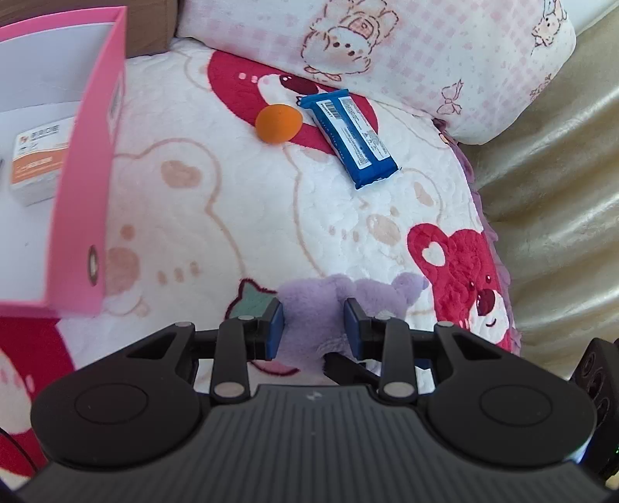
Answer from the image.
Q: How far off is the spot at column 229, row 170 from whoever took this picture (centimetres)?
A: I'd say 24.3 cm.
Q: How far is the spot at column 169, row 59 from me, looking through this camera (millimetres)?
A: That's 247 mm.
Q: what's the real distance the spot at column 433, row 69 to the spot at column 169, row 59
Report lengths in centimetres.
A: It comes to 34.7 cm.
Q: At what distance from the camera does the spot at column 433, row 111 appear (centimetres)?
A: Looks like 41.9 cm.
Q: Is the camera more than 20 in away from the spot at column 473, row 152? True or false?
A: true
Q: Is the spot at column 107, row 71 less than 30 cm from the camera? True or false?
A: true
